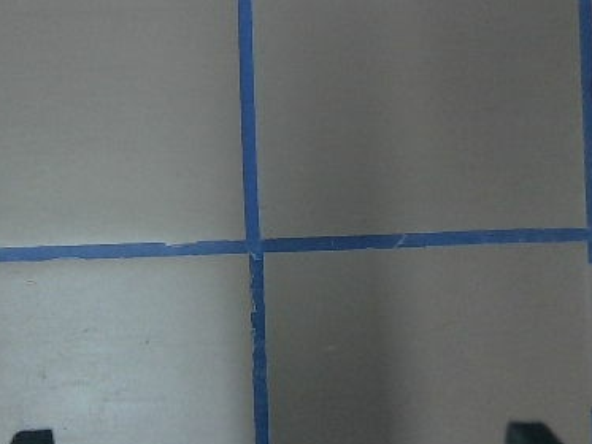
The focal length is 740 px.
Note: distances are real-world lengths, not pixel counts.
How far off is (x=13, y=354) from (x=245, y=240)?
18.1 centimetres

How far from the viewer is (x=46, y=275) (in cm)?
50.5

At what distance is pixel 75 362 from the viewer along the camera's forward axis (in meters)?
0.510

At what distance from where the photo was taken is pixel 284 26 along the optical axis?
1.701 feet

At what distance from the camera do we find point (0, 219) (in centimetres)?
50.0

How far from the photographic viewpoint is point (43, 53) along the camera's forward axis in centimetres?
49.9

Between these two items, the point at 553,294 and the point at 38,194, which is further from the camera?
the point at 553,294

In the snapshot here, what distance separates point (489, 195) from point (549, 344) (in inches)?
4.49

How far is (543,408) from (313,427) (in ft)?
0.538

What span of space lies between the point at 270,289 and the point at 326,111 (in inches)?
5.20

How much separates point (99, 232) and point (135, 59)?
12.5 cm

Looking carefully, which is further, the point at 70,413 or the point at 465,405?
the point at 465,405

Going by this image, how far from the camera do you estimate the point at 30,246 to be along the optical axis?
0.503 meters

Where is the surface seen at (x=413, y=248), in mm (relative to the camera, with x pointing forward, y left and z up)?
(536, -82, -18)

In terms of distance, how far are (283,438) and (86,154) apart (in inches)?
9.59

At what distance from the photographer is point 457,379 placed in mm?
543

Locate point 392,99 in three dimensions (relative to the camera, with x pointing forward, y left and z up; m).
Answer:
(0.530, -0.068, 0.088)

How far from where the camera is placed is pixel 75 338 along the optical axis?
51.0cm

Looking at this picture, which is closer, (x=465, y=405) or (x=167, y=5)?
(x=167, y=5)

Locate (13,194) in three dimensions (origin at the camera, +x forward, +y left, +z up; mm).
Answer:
(501, 198, 19)

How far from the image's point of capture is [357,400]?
53.5cm
